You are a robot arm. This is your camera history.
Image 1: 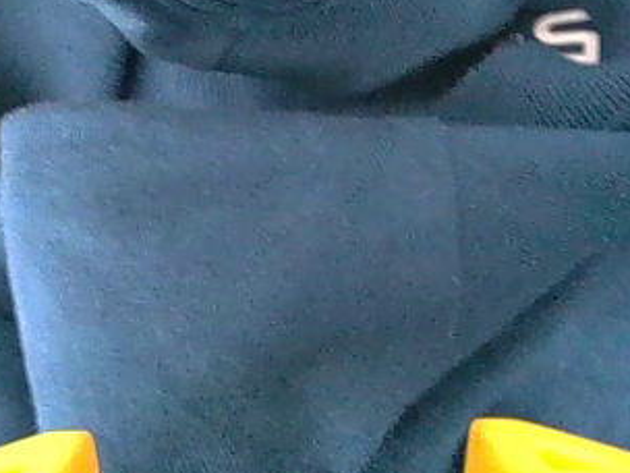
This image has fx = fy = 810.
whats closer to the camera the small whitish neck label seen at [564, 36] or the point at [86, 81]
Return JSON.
{"result": "small whitish neck label seen at [564, 36]"}

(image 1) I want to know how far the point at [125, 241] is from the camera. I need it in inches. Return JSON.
{"result_in": 4.7}

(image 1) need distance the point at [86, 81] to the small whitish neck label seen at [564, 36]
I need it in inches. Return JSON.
{"result_in": 4.4}

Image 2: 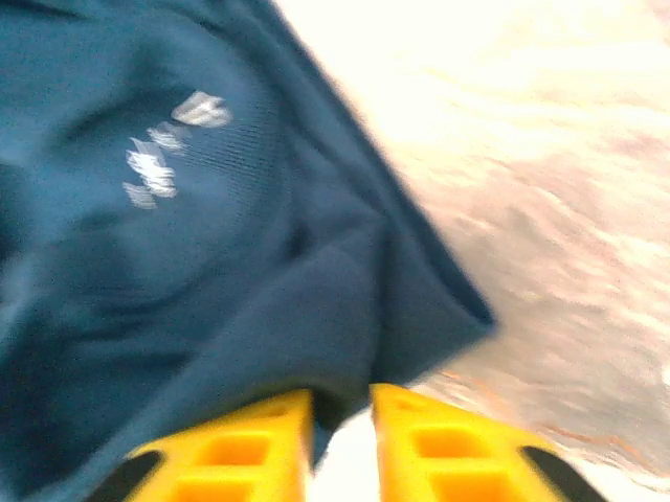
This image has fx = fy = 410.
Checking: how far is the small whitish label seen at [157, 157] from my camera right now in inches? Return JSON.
{"result_in": 4.5}

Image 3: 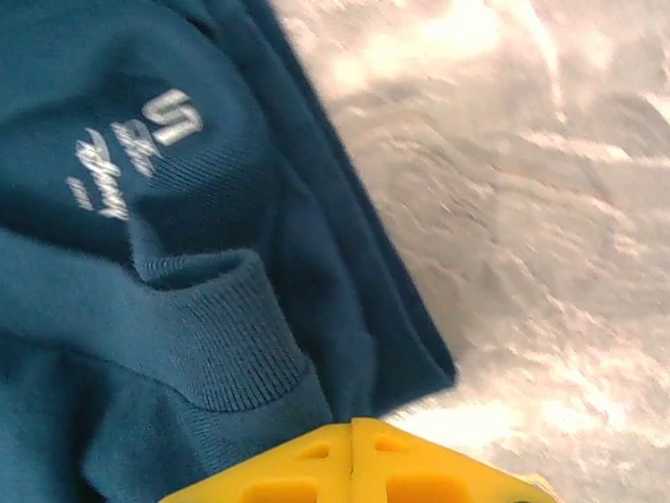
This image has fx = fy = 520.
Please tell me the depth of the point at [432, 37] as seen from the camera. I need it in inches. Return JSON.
{"result_in": 5.0}

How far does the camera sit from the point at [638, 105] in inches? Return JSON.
{"result_in": 4.7}

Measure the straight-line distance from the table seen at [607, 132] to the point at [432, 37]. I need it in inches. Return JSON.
{"result_in": 1.9}

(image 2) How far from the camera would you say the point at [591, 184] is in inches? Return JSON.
{"result_in": 3.6}

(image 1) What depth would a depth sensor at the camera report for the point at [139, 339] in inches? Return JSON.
{"result_in": 4.7}

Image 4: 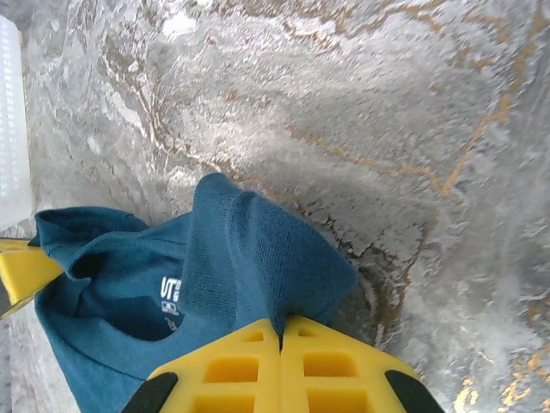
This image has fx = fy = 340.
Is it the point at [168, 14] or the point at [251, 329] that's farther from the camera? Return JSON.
{"result": "point at [168, 14]"}

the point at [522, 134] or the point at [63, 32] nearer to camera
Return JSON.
{"result": "point at [522, 134]"}

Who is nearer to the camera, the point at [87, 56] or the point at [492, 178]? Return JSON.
{"result": "point at [492, 178]"}

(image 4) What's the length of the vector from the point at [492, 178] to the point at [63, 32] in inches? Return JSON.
{"result_in": 17.0}

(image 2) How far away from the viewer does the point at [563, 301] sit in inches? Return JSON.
{"result_in": 3.7}

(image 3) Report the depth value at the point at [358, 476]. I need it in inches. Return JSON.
{"result_in": 2.8}

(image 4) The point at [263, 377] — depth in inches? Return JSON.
{"result_in": 2.4}

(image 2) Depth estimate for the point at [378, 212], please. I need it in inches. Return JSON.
{"result_in": 4.0}

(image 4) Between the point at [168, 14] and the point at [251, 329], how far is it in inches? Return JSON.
{"result_in": 8.5}

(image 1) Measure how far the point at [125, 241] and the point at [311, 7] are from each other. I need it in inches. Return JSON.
{"result_in": 2.6}

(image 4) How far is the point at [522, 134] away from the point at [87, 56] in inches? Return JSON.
{"result_in": 13.9}

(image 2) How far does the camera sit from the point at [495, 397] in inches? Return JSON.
{"result_in": 4.1}

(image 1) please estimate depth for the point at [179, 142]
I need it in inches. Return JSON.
{"result_in": 4.8}

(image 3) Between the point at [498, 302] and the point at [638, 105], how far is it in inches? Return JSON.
{"result_in": 2.3}

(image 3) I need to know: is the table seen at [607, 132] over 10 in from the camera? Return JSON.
{"result": false}

